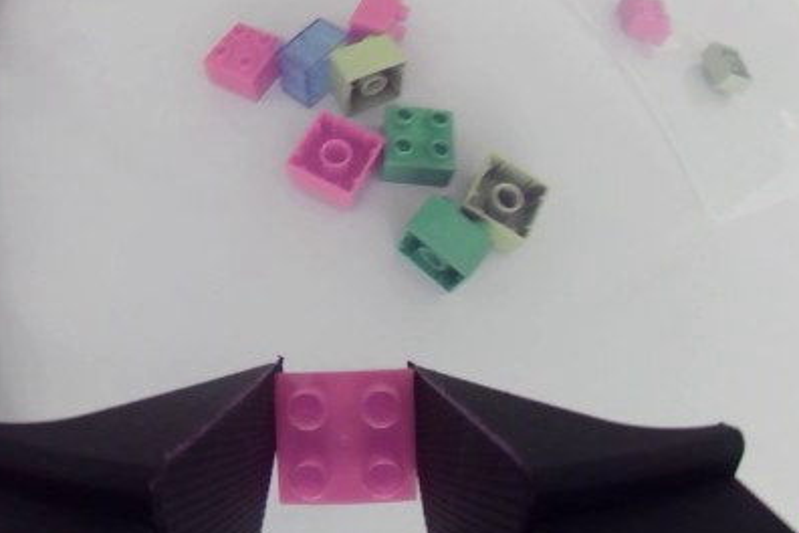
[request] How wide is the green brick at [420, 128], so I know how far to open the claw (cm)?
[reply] Just about 2.9 cm.
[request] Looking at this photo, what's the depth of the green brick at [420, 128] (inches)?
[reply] Close to 7.8 in.
